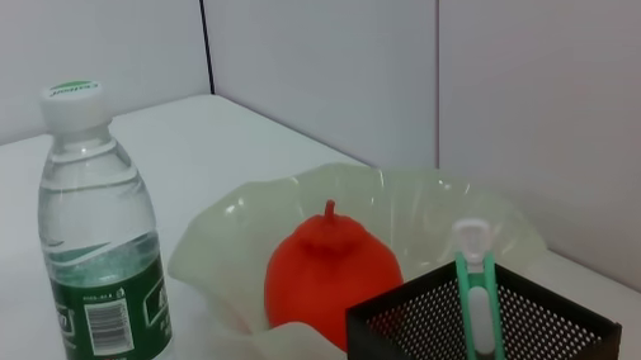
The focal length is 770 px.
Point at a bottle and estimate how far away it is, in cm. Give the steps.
Pixel: (94, 212)
Edge pixels: (43, 254), (157, 235)
Span in the image = √((157 − 43)² + (254 − 235)²) = 116 px
Real span ≈ 5.8 cm
Distance from the camera = focal length × real span / span in the image = 770 × 5.8 / 116 = 38.5 cm
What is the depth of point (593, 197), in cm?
49.2
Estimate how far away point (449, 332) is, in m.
0.333
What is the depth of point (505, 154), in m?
0.548
